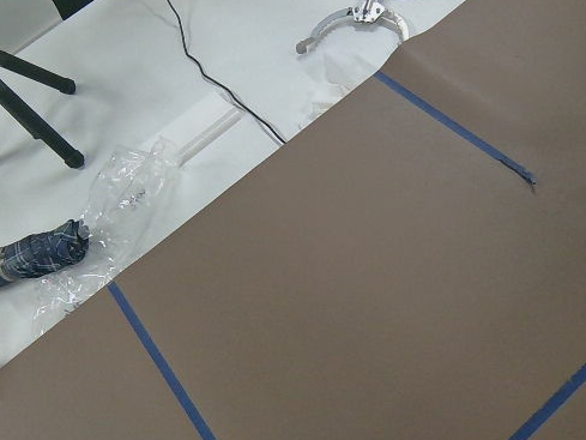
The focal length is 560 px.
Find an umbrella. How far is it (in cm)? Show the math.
Position in the image: (37, 254)
Edges: (9, 245), (21, 277)
Size in the image = sqrt((21 - 9)**2 + (277 - 245)**2) = 34 px
Physical size ~ 4.8 cm
Distance = focal length * physical size / size in the image = 560 * 4.8 / 34 = 79.1 cm
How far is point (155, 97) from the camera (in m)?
0.917
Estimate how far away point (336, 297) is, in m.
0.553
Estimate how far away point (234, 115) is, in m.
0.856
